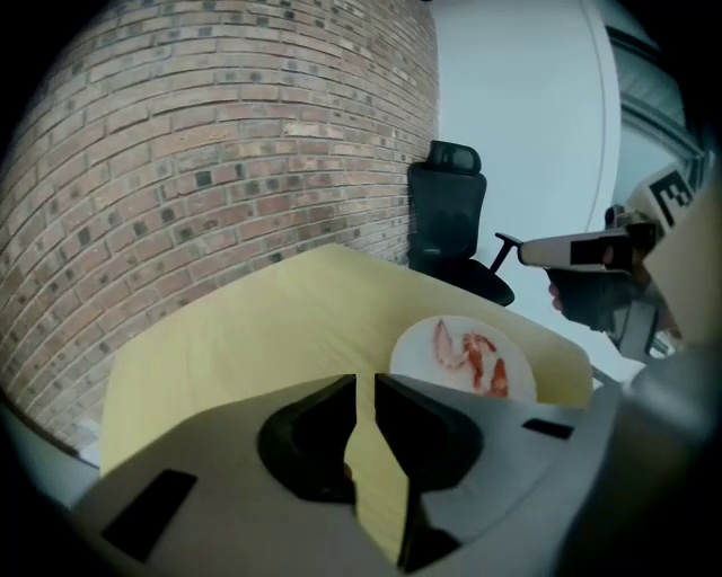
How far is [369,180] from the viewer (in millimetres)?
686

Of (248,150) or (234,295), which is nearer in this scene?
(234,295)

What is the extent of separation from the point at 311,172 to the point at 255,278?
42.3 cm

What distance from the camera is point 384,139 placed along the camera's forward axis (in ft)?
2.047

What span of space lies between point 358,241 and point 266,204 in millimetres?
444

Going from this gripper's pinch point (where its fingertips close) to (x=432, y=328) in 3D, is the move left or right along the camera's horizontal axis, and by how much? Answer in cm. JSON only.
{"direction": "right", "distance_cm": 7.5}

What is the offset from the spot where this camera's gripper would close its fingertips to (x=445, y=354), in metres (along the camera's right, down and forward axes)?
(0.082, 0.016, 0.059)

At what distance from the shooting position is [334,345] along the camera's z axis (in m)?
0.193

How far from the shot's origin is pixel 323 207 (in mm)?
595

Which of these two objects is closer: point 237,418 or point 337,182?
point 237,418

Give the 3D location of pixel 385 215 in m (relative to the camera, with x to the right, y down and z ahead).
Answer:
(0.118, -0.402, 0.854)

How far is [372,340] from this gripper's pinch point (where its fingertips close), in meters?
0.087

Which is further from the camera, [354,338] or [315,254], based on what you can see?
[315,254]

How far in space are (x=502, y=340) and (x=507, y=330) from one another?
0.133 feet

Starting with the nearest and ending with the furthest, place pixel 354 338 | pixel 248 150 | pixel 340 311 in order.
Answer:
pixel 354 338
pixel 340 311
pixel 248 150

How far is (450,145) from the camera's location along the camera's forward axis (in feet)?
2.379

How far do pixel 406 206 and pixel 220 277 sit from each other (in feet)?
3.262

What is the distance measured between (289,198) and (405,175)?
67.9cm

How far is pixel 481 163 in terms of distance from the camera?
28.99 inches

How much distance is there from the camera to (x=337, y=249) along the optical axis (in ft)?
1.406

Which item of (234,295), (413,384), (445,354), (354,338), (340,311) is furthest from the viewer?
(234,295)

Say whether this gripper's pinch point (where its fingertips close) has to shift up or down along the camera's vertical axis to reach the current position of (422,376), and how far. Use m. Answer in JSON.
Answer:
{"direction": "down", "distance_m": 0.031}

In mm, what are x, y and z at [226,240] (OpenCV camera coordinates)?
(-401, -149, 409)

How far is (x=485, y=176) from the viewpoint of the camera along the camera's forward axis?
33.06 inches

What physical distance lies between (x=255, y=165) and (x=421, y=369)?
613mm

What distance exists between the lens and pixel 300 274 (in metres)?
0.334

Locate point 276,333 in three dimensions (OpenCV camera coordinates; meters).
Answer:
(-0.115, 0.056, 0.209)
